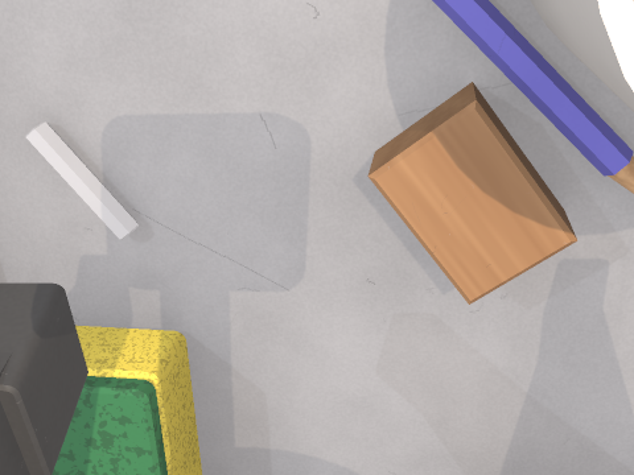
<question>Work out how far pixel <315, 182> is from the camera's viewpoint. I need it in millimeters. Reply in plain English.</question>
<answer>Along the camera's viewing axis, pixel <315, 182> is 166 millimeters out.</answer>
<question>The block @ <470, 195> is how far from the camera, in millimeters? Reply in plain English.</question>
<answer>The block @ <470, 195> has a depth from the camera of 141 millimeters.</answer>
<question>From the camera, how far is pixel <374, 69>, in millimeters? Reply in plain English.</question>
<answer>The range from the camera to pixel <374, 69> is 153 millimeters.</answer>
<question>Need the farther of pixel <420, 38> and pixel <136, 272> from the camera. Reply in plain English.</question>
<answer>Of pixel <420, 38> and pixel <136, 272>, the one with the larger depth is pixel <136, 272>.</answer>
<question>dist pixel <325, 240> to the block @ <470, 195>, in millimeters? Reply in plain English.</question>
<answer>The distance of pixel <325, 240> from the block @ <470, 195> is about 42 millimeters.</answer>
